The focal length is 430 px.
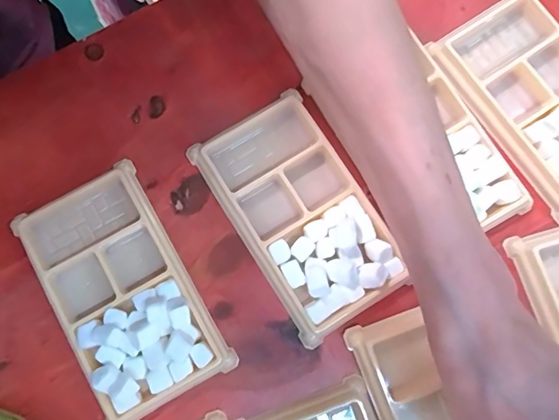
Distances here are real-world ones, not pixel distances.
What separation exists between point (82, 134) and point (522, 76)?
28.0 cm

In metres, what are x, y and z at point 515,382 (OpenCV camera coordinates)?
(0.089, 0.066, 0.175)

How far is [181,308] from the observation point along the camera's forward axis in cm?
22.5

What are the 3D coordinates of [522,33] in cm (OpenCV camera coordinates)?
(15.7, -11.6, 30.3)

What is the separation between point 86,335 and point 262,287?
0.332 feet

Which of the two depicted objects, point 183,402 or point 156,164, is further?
point 156,164

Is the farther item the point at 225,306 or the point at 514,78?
the point at 514,78

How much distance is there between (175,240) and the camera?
0.252 metres

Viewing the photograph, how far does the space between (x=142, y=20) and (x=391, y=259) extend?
21.8 cm

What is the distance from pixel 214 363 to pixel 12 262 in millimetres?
133

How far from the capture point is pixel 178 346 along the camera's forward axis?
0.731 feet

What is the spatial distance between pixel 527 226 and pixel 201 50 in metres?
0.234

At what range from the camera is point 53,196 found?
0.250 metres

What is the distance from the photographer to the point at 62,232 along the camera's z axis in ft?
0.804

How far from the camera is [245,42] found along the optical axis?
291mm

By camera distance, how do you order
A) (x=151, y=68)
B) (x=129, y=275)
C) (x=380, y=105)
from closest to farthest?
(x=380, y=105)
(x=129, y=275)
(x=151, y=68)

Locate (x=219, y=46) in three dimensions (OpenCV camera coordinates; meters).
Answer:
(-0.041, -0.109, 0.285)

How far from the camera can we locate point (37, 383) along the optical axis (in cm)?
22.9

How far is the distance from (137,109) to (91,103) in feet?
0.100

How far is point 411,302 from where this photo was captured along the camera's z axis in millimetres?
261

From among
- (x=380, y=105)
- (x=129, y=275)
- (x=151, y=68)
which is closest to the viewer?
(x=380, y=105)

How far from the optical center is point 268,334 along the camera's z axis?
0.814ft
